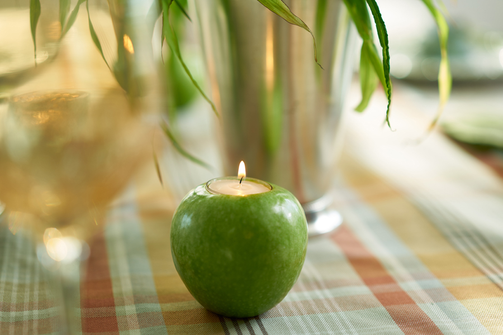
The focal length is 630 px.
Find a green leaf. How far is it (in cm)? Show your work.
Location: (366, 77)
Edge pixels: (362, 111), (367, 43)
Size in pixels = √((367 - 362)² + (111 - 43)²) = 68 px
True size ≈ 4.8 cm
Distance = focal length × true size / size in pixels = 630 × 4.8 / 68 = 44.5 cm
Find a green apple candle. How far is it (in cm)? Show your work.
Location: (239, 244)
Edge pixels: (239, 317), (241, 162)
Size in pixels = √((241 - 239)² + (317 - 162)²) = 155 px
True size ≈ 8.8 cm
Distance = focal length × true size / size in pixels = 630 × 8.8 / 155 = 35.8 cm
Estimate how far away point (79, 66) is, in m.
0.305
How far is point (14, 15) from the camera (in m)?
0.287
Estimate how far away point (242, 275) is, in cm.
35.7
